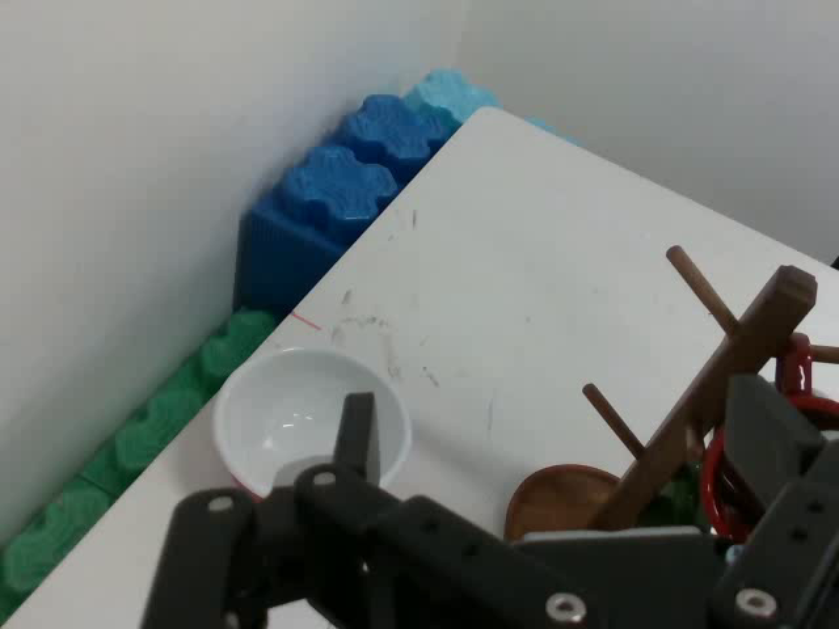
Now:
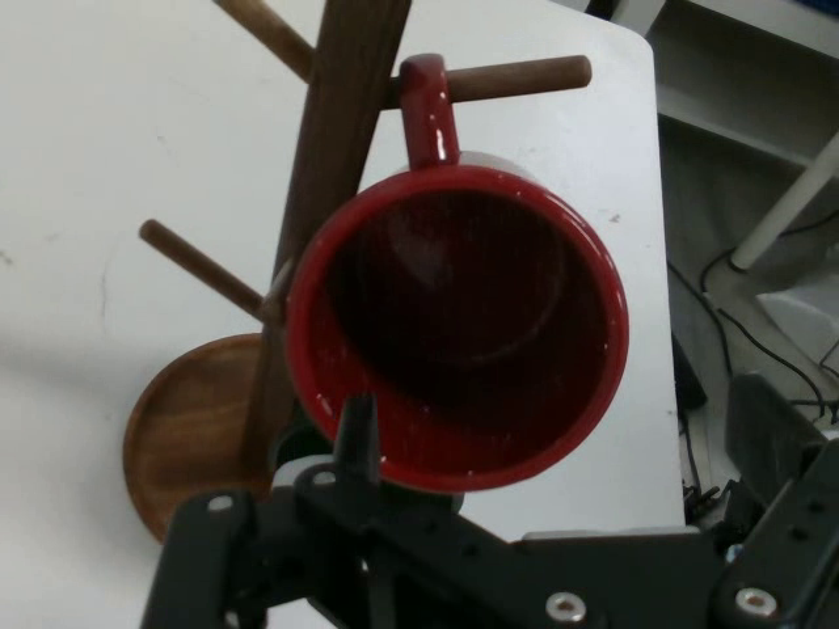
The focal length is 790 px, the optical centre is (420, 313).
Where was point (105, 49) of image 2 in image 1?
[498, 253]
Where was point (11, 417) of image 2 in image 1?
[434, 483]
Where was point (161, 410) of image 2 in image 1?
[528, 502]
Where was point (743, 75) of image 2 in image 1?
out of view
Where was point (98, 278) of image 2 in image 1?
[487, 406]
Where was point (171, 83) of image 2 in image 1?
[537, 282]
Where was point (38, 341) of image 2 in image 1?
[451, 438]
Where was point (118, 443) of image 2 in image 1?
[495, 517]
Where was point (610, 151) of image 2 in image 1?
out of view
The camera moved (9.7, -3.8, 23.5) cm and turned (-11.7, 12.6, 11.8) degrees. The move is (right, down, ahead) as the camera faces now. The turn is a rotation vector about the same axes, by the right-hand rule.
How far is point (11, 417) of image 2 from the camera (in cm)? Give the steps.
Same point in image 1: (434, 483)
Lens distortion: small
Without the rotation = (434, 483) rotated by (11.7, -12.6, -11.8) degrees = (278, 333)
Parallax in x = 278 − 11 = 267 px
Pixels from centre = 278 − 420 = -142 px
Depth = (focal length × move right − pixels from centre × move ahead) / parallax = (790 × 9.7 − (-142) × 23.5) / 267 = (7663 − (-3337)) / 267 = 11000 / 267 = 41.2 cm
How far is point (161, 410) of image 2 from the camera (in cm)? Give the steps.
Same point in image 1: (528, 502)
Lens distortion: small
Without the rotation = (528, 502) rotated by (11.7, -12.6, -11.8) degrees = (372, 329)
Parallax in x = 372 − 161 = 211 px
Pixels from centre = 372 − 420 = -48 px
Depth = (focal length × move right − pixels from centre × move ahead) / parallax = (790 × 9.7 − (-48) × 23.5) / 211 = (7663 − (-1128)) / 211 = 8791 / 211 = 41.7 cm
